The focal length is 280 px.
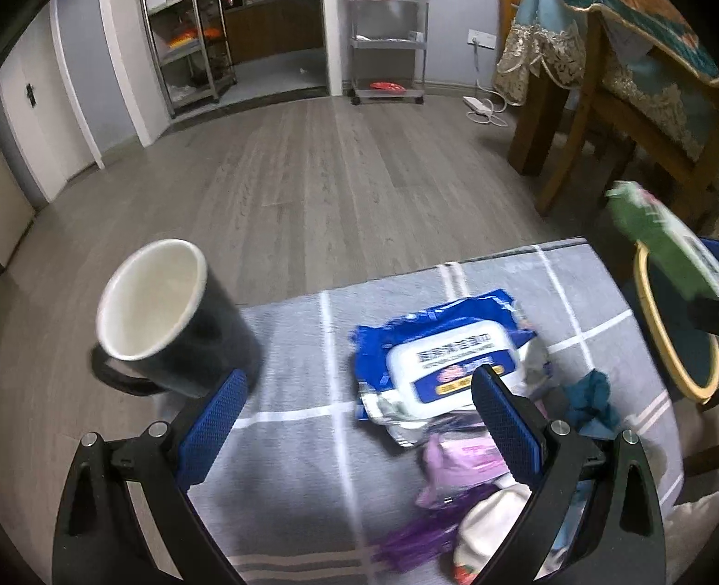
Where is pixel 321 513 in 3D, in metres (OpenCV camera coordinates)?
(-0.027, 0.156, 0.155)

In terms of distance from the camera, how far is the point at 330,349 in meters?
0.23

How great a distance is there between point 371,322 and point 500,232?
1.767 feet

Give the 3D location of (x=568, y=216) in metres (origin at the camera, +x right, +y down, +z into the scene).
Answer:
(0.639, -0.233, 0.674)

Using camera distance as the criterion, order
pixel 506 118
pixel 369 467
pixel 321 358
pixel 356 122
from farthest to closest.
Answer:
pixel 506 118 > pixel 356 122 > pixel 321 358 > pixel 369 467

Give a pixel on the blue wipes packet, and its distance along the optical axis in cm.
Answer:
(446, 359), 19.1 cm

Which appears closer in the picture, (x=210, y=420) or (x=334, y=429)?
(x=210, y=420)

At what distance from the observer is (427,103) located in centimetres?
112.5

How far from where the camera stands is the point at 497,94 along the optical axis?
3.794 ft

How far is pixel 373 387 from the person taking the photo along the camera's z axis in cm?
18.2

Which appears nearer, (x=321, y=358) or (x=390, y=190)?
(x=321, y=358)

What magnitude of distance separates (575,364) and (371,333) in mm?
203

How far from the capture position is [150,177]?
35.04 inches

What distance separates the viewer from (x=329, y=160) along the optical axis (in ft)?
2.67

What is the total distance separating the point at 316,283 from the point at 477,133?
922 mm

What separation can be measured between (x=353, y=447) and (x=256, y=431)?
75 mm

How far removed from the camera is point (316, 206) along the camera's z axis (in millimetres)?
686

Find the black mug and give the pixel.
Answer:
(174, 323)

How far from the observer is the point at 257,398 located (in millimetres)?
201
